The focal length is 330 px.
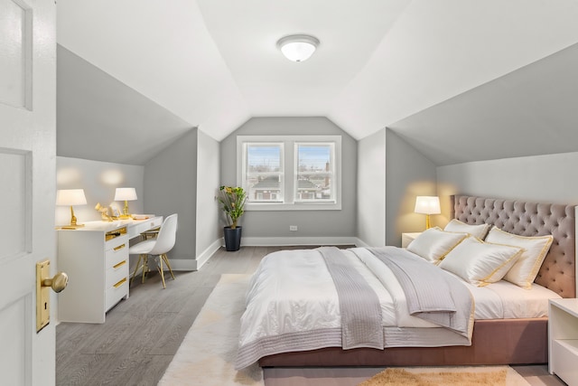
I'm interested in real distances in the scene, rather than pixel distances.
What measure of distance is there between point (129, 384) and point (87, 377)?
0.34 m

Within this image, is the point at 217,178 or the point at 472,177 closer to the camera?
the point at 472,177

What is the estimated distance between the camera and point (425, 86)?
3207 millimetres

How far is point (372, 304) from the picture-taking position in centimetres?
233

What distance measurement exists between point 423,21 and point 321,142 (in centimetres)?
409

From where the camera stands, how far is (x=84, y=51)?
2.21 m

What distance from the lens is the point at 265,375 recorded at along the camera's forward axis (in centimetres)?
226

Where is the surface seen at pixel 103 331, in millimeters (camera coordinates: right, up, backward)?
(-1639, -1220, -2922)

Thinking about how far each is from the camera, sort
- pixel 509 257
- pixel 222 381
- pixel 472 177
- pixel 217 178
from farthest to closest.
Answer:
pixel 217 178 > pixel 472 177 > pixel 509 257 > pixel 222 381

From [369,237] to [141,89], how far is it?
13.6 ft

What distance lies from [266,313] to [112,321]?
177cm

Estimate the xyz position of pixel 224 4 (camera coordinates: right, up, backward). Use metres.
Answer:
(-0.49, 1.43, -2.52)

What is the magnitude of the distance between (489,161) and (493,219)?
671 mm

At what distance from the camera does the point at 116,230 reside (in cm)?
347

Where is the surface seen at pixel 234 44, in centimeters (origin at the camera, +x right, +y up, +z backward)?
(-53, 144, -321)

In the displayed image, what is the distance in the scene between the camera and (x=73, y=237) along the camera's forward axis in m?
3.09

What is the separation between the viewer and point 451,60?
104 inches

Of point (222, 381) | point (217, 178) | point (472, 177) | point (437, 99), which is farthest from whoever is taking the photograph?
point (217, 178)

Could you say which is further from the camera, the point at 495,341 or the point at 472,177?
the point at 472,177

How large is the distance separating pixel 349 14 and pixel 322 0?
0.29 meters

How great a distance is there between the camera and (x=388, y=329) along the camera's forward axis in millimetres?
2312

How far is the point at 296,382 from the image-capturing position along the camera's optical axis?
2.18m
